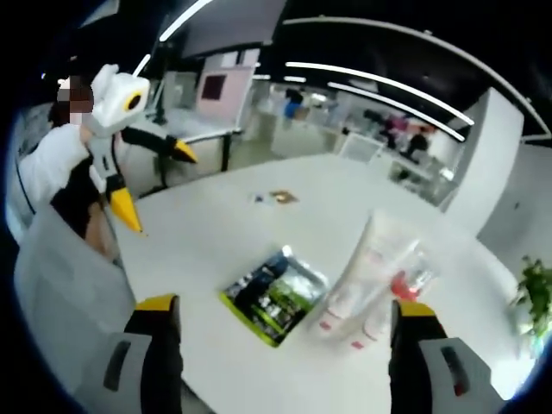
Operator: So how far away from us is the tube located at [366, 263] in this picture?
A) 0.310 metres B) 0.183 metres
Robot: B
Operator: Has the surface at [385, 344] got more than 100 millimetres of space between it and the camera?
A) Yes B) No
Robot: A
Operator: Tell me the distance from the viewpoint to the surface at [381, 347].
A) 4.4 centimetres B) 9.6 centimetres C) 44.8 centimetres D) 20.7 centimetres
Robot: D
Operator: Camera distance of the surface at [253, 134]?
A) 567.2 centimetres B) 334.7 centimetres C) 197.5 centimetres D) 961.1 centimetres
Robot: B
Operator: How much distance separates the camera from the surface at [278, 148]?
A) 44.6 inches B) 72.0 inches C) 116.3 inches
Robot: C
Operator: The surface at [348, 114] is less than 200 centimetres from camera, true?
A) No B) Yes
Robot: A
